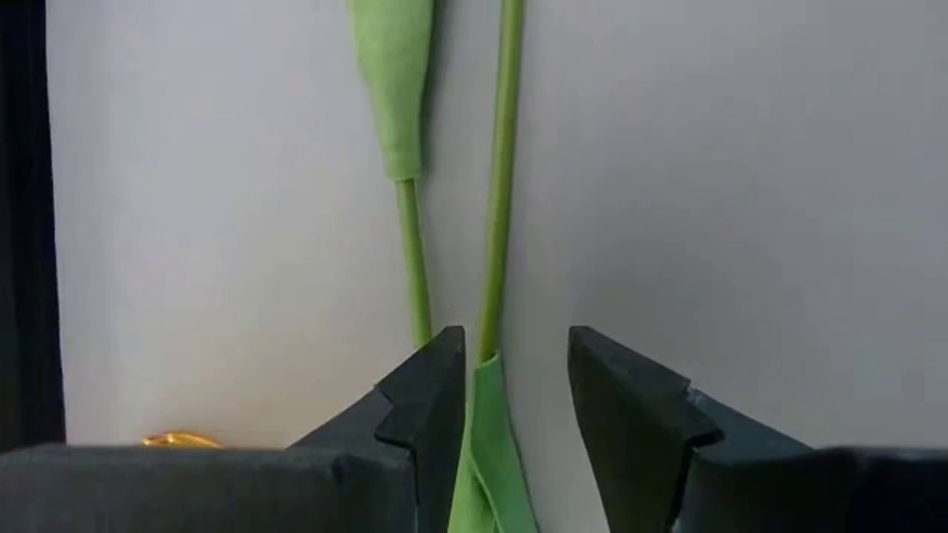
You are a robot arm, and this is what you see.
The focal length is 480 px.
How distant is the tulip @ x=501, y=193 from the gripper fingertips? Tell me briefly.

The separation between the fingertips and the tulip @ x=501, y=193 measures 3.8 cm.

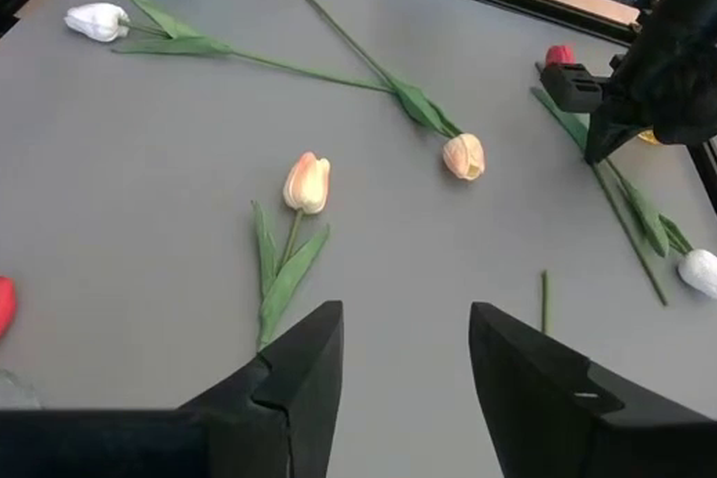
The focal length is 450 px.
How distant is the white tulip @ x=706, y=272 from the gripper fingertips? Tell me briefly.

The separation between the fingertips and the white tulip @ x=706, y=272 measures 40.2 cm.

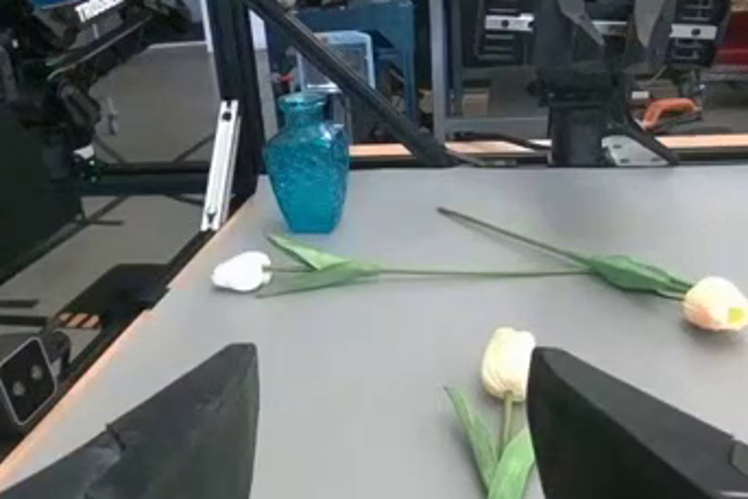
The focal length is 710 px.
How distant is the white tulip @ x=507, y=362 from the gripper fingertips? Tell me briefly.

The separation between the fingertips and the white tulip @ x=507, y=362 measures 31.0 cm.

